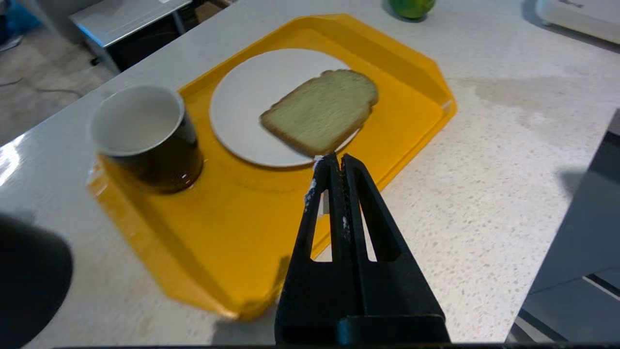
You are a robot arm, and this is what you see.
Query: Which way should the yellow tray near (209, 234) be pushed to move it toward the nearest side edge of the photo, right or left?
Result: left
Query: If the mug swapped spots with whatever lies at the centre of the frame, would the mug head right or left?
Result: right
